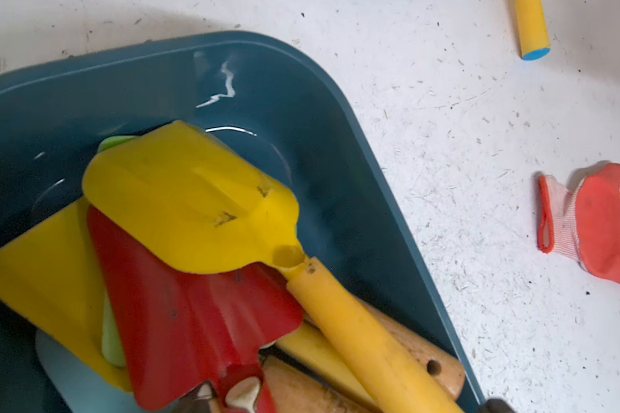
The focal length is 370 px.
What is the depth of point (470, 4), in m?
0.361
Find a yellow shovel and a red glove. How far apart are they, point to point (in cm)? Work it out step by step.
Yellow shovel: at (214, 217), depth ~ 15.5 cm
Red glove: at (590, 224), depth ~ 36.4 cm
Offset across the image ~ 29.7 cm
Depth offset = 36.4 - 15.5 = 20.9 cm
Straight-line distance = sqrt(offset across the image**2 + depth offset**2) = sqrt(29.7**2 + 20.9**2) = 36.3 cm
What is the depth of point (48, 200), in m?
0.171
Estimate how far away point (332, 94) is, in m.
0.202
